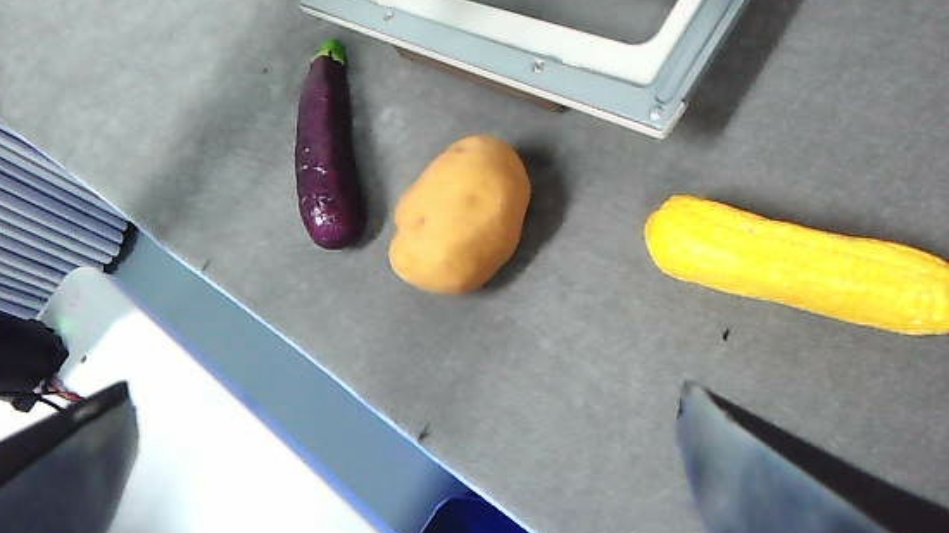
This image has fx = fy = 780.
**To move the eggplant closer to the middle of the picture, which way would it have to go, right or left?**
right

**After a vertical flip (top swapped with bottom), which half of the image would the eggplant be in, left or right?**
left

